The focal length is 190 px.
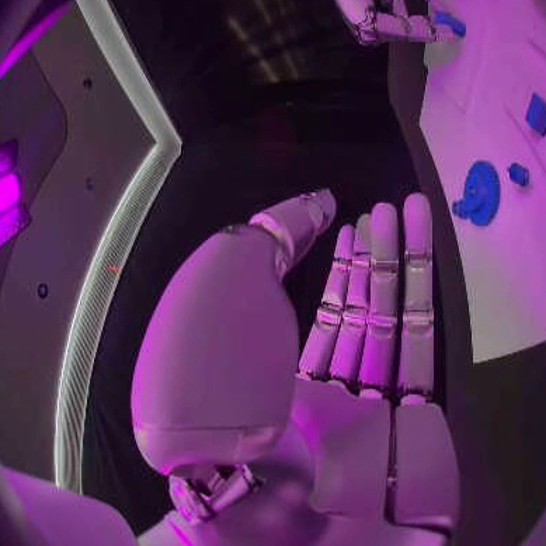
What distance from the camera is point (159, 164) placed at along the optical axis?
1.37 meters

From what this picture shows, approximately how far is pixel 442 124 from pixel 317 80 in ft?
3.44

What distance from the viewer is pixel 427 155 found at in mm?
264

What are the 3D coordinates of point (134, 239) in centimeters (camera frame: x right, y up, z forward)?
(-107.6, 20.1, 124.1)

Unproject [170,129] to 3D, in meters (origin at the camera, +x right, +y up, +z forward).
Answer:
(-0.965, 1.044, 1.424)

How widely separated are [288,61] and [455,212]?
1230 millimetres

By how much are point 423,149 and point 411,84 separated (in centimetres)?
13.6

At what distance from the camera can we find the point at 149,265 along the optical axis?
3.449 ft

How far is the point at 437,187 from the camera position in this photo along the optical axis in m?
0.25

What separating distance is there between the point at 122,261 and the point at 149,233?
11.35 inches

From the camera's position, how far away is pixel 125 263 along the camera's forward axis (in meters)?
1.20

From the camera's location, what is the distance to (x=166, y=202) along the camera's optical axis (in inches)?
48.64

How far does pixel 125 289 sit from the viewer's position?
108.2cm

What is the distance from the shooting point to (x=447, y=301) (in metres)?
0.23

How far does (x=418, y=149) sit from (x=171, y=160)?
1.80 m

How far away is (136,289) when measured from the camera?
3.372ft

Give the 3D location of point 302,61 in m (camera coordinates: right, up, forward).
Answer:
(0.157, 1.030, 0.861)

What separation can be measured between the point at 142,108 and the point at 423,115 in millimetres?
1900
